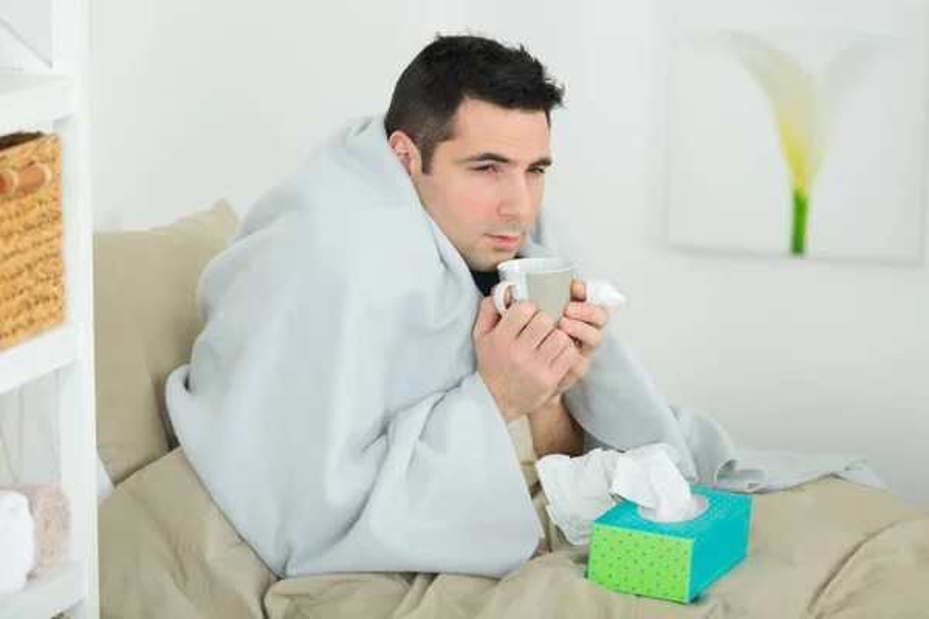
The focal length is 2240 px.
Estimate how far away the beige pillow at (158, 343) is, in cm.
275.7
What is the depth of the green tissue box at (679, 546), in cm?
245.2
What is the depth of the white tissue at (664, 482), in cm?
251.7
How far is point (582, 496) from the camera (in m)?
2.657
